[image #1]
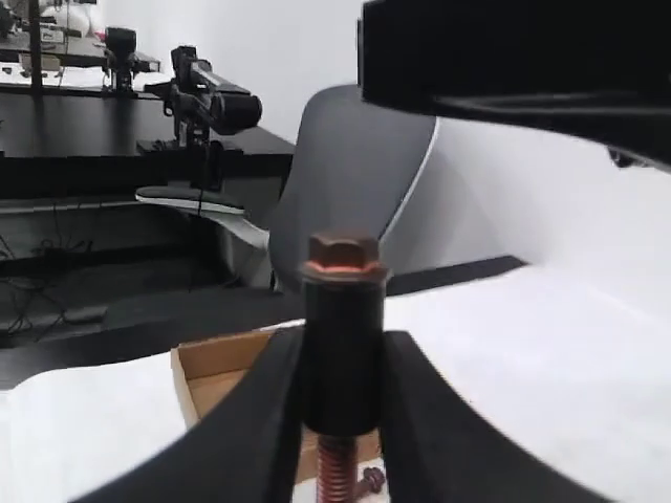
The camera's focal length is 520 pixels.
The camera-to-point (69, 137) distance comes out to 4 feet.
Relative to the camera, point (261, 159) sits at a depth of 5 feet.
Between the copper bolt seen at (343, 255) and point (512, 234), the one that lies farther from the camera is point (512, 234).
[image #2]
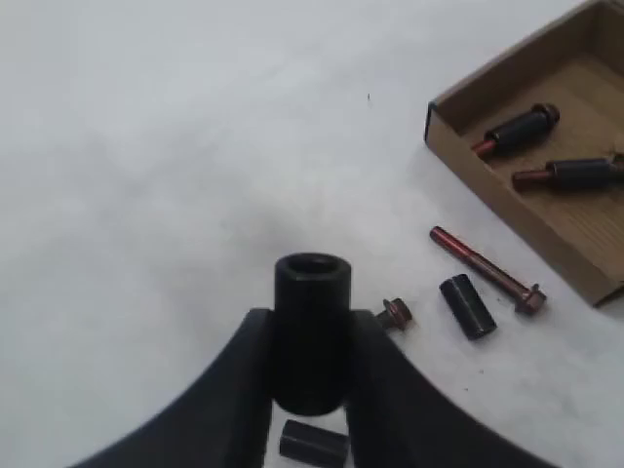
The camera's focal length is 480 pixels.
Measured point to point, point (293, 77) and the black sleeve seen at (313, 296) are 1 foot apart.
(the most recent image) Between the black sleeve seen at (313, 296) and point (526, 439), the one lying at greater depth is point (526, 439).
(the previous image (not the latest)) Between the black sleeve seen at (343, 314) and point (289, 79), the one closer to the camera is the black sleeve seen at (343, 314).
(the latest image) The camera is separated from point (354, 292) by 1 foot.
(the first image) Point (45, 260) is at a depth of 6 feet.
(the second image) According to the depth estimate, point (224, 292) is 1 foot from the camera.
